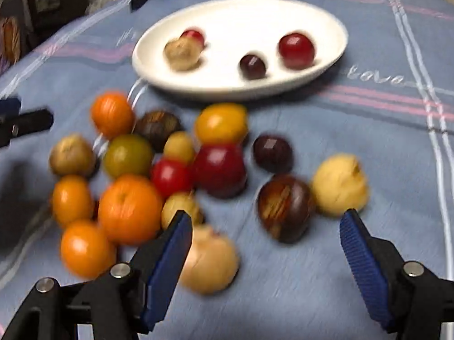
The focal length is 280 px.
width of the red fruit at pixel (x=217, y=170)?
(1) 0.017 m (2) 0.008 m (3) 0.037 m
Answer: (3)
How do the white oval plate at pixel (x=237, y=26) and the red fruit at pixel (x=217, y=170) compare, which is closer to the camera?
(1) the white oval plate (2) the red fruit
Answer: (2)
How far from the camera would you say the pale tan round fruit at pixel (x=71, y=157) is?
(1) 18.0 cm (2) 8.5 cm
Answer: (1)
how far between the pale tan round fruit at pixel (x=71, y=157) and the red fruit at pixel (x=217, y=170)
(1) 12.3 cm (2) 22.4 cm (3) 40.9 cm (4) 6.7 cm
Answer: (1)
